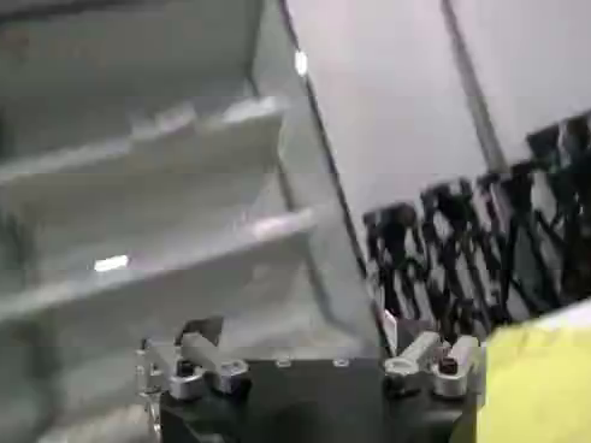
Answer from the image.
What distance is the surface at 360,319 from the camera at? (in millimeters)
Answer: 1082mm
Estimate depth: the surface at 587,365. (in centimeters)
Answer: 46.1cm
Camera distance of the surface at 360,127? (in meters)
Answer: 1.776m
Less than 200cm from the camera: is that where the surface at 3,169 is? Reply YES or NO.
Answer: YES
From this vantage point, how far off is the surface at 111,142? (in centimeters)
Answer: 105.9cm
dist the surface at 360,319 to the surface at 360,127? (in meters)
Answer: 0.981m
